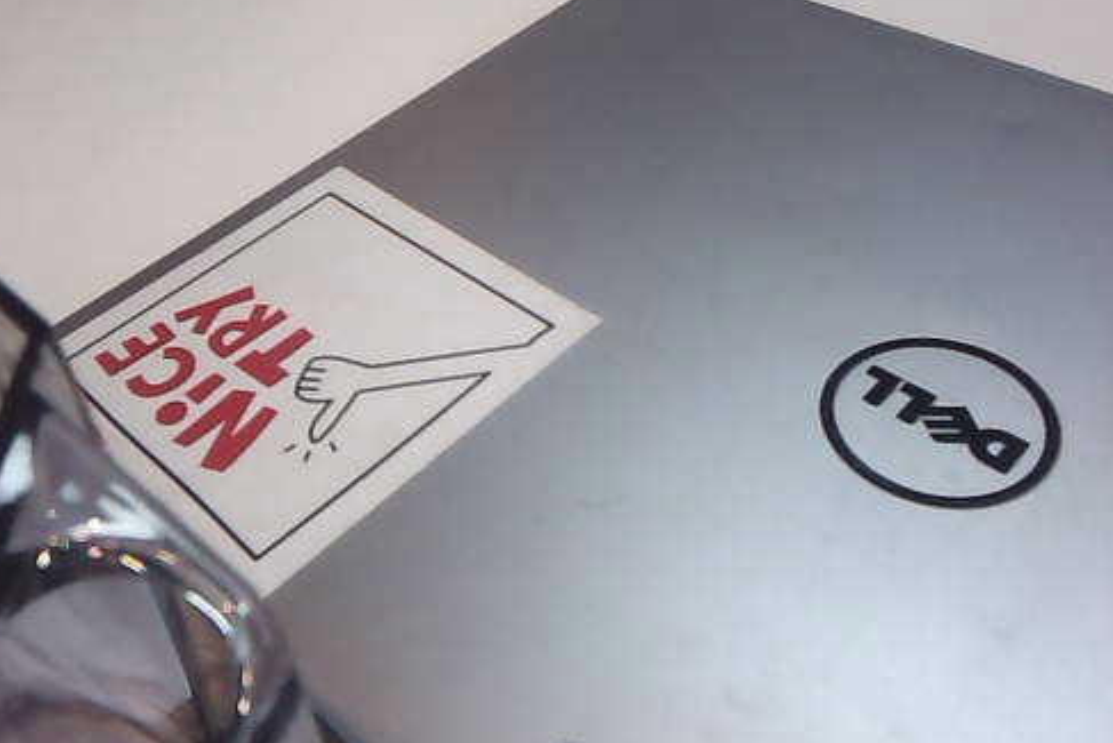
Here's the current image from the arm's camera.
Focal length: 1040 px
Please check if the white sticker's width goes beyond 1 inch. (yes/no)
Yes.

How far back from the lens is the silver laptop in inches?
6.9

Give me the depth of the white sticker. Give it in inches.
8.7

